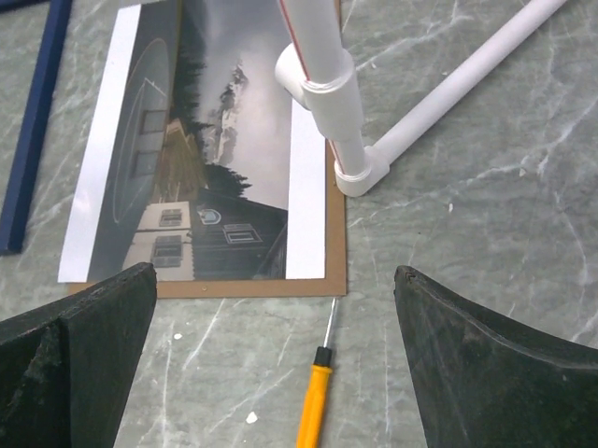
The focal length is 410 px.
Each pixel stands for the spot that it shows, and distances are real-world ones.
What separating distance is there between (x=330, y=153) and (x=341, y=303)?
157 millimetres

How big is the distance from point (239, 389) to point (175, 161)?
25.9cm

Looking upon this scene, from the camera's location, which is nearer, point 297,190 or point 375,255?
point 375,255

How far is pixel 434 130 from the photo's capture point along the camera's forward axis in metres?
0.41

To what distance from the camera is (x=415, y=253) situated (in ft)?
1.24

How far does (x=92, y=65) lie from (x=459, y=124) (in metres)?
0.49

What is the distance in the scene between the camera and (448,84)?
0.40 metres

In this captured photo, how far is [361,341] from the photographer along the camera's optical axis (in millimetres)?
361

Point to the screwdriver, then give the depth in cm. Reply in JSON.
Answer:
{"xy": [317, 392], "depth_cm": 33.8}

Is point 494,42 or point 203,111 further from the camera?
point 203,111

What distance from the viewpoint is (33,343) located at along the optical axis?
0.08 metres

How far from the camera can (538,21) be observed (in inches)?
16.08

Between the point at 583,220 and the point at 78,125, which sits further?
the point at 78,125

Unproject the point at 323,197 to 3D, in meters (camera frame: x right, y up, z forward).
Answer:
(0.025, 0.027, 0.412)

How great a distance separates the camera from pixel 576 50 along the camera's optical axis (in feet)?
1.35

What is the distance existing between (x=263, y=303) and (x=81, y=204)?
10.14 inches

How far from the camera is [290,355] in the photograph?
37.0 centimetres

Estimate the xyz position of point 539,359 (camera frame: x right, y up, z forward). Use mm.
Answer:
(38, -21, 64)
